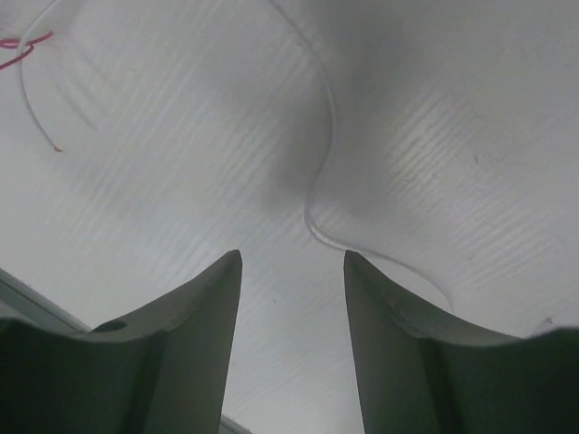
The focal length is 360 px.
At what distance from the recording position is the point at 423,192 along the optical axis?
0.161 m

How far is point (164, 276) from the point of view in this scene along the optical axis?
201mm

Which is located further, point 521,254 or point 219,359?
point 521,254

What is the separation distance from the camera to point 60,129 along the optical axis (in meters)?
0.173

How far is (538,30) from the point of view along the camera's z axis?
130 millimetres

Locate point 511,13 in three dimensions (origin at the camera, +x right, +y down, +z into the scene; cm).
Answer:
(7.9, -7.3, 12.9)

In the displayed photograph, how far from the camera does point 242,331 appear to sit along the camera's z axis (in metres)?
0.211

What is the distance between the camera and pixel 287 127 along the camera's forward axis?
15.7cm

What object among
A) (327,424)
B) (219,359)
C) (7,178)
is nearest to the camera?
(219,359)

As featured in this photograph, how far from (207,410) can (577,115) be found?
16.8cm

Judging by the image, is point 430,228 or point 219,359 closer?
point 219,359

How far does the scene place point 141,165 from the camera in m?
0.174

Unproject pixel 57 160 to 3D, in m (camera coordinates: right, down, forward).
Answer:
(-0.115, -0.028, 0.180)

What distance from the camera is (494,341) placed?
0.203ft

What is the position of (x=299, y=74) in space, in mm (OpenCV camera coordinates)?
(4, -57, 148)

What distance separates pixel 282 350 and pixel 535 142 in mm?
165

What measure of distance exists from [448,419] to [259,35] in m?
0.140

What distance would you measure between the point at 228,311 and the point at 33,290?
0.551 ft

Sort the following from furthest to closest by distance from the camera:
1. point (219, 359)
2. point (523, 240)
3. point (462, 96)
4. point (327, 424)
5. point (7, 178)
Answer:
point (327, 424) > point (7, 178) > point (523, 240) > point (462, 96) > point (219, 359)

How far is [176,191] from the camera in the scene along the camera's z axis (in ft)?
0.583

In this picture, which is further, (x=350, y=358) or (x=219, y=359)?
(x=350, y=358)

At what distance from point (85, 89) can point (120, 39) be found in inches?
1.15

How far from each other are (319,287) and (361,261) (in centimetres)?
6.4
